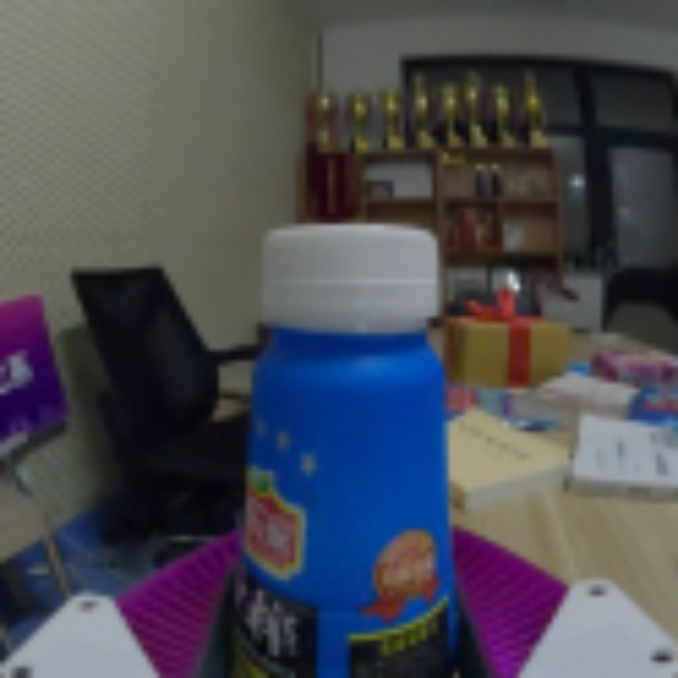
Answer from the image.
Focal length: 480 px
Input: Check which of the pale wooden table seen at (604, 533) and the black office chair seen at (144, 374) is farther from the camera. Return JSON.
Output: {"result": "black office chair"}
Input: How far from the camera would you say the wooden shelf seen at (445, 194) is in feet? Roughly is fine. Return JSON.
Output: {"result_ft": 11}
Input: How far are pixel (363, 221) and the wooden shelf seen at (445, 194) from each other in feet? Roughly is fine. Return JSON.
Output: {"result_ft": 2}
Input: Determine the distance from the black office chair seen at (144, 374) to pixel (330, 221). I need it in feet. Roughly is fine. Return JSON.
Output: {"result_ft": 8}
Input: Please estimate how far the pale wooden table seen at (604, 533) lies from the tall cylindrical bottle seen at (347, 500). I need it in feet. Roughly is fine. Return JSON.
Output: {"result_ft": 1}
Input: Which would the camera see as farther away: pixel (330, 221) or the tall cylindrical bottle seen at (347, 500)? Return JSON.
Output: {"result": "pixel (330, 221)"}
